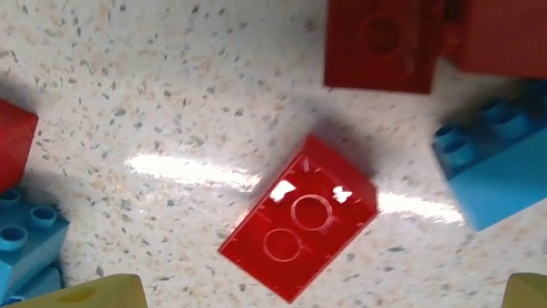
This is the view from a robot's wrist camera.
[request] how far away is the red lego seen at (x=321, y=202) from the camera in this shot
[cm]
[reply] 14.0
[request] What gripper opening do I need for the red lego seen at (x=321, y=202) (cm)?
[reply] 3.0
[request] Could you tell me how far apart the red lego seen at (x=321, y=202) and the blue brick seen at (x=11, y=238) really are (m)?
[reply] 0.114
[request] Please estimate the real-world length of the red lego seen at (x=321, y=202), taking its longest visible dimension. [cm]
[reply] 5.0
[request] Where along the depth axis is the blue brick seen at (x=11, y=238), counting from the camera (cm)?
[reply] 15.6
